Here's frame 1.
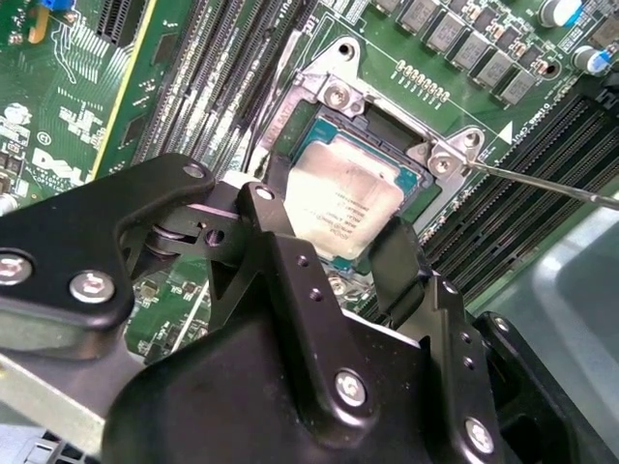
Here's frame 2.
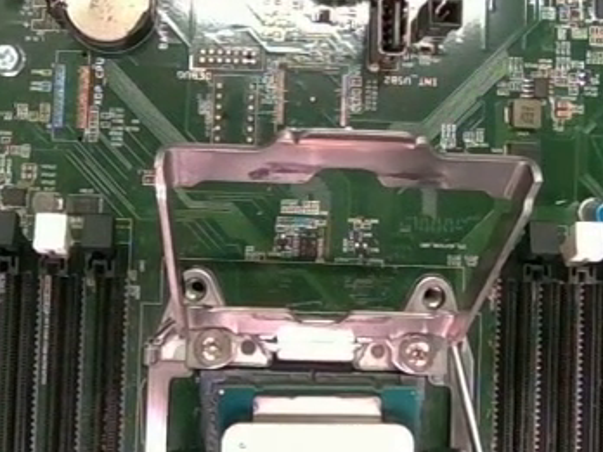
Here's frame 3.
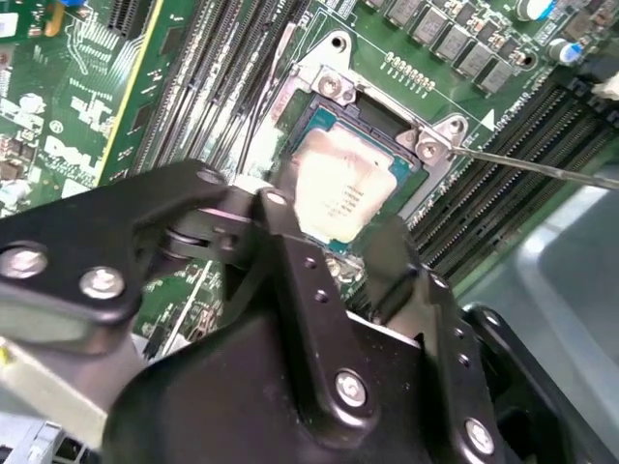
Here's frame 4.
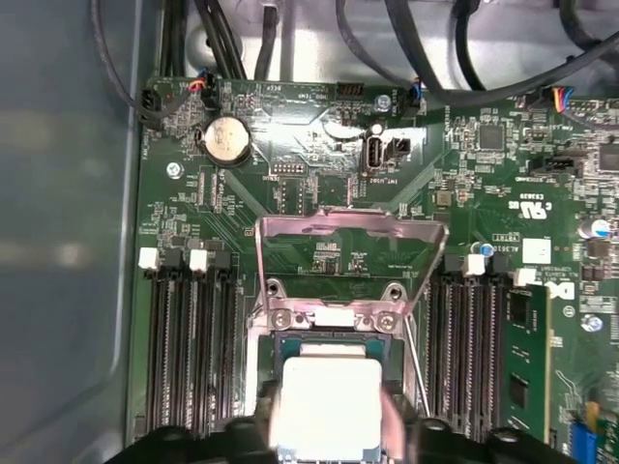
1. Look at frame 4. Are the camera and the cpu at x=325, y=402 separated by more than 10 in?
nope
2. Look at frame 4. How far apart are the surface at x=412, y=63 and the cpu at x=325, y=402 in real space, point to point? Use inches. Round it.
5
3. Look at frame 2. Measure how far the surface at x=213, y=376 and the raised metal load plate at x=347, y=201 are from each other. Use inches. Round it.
2
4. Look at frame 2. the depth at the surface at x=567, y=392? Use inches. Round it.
6
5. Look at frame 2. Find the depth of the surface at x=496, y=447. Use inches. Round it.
6
